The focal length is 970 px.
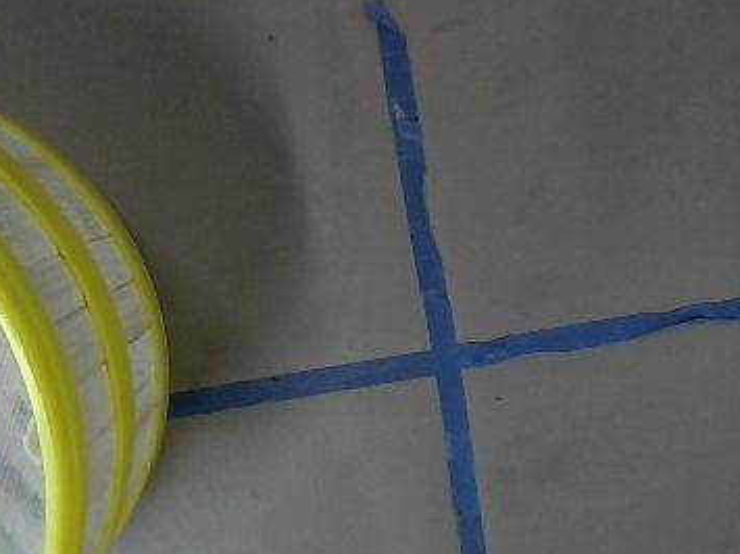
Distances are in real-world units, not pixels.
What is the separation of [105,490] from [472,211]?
164mm

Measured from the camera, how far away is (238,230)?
0.356m

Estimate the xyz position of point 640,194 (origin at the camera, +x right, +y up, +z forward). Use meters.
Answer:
(0.098, 0.030, 0.354)

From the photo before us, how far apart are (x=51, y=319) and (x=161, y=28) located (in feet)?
0.455

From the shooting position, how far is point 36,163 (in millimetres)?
320

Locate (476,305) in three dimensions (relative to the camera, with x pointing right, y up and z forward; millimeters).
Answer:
(39, -11, 360)

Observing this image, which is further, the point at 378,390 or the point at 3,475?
the point at 378,390

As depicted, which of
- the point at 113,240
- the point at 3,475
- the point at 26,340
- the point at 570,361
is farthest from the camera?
the point at 570,361

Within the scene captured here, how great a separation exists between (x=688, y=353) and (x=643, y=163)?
0.239 feet

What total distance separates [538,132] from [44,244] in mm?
177

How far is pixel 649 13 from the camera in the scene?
345 mm

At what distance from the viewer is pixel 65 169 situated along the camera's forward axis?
13.43 inches

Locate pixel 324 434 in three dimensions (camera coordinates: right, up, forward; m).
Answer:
(-0.018, -0.060, 0.367)

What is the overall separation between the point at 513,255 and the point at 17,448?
18.4 centimetres

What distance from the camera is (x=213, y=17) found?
34.6 centimetres

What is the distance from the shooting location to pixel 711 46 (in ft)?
1.139

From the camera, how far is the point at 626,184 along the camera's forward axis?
354mm

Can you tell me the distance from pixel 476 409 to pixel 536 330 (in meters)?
0.038

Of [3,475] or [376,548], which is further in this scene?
[376,548]

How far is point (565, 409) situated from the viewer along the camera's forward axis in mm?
366

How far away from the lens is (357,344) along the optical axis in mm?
362

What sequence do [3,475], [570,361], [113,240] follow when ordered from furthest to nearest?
1. [570,361]
2. [113,240]
3. [3,475]

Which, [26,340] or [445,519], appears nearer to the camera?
[26,340]
